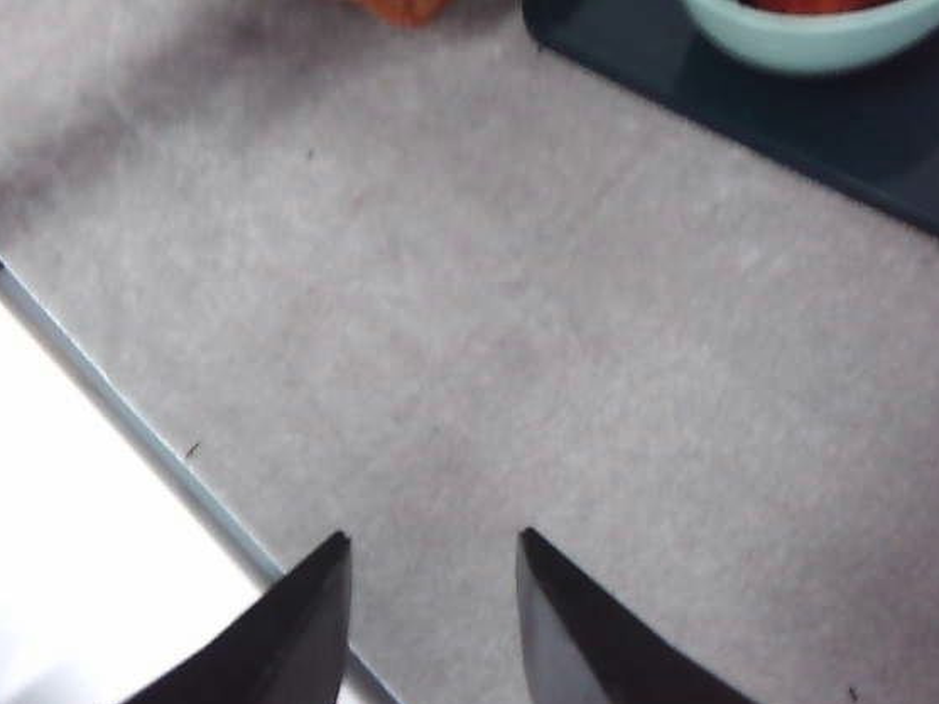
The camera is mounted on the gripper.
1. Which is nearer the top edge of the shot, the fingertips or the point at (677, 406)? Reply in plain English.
The point at (677, 406) is nearer the top of the shot than the fingertips.
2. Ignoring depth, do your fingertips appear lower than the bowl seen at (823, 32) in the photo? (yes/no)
Yes.
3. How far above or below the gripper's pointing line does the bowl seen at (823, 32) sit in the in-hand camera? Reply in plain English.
The bowl seen at (823, 32) is 3 in up.
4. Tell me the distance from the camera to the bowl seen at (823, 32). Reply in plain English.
Maybe 10 in.
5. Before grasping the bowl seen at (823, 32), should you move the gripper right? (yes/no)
Yes
